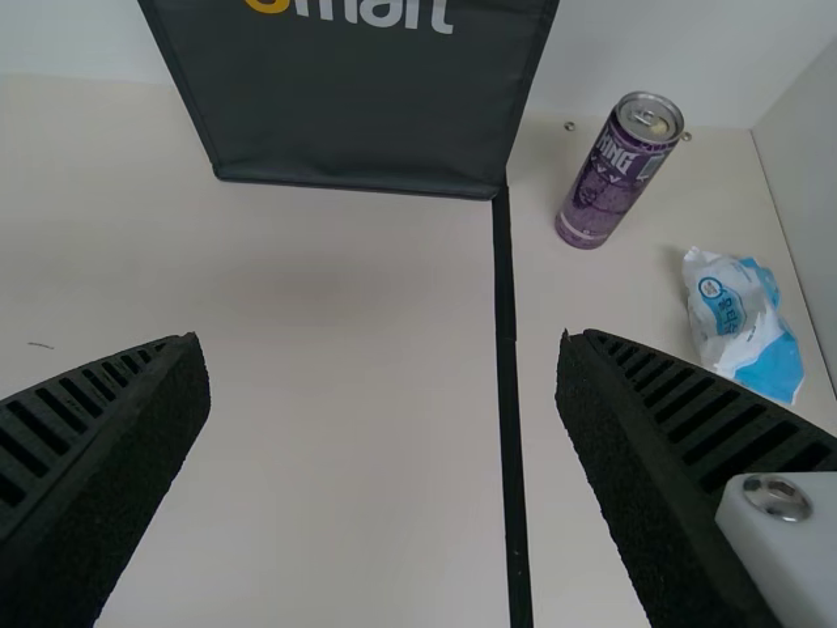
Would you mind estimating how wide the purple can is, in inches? around 2.1 inches
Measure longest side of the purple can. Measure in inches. around 6.0 inches
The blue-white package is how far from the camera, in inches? around 16.9 inches
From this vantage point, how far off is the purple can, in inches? around 15.7 inches
